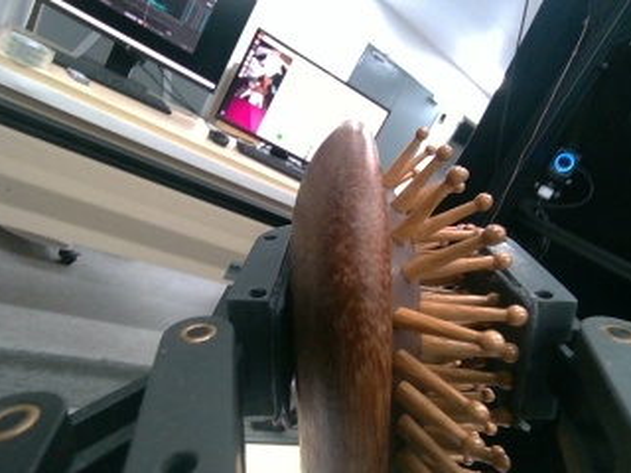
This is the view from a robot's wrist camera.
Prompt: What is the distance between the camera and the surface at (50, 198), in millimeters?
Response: 1184mm

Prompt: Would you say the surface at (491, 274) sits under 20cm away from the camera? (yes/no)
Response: yes

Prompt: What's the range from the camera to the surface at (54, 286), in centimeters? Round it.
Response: 156cm

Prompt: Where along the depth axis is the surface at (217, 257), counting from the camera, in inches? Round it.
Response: 57in

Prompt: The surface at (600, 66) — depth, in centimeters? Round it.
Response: 125cm

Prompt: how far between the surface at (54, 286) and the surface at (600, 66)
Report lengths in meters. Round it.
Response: 1.94m

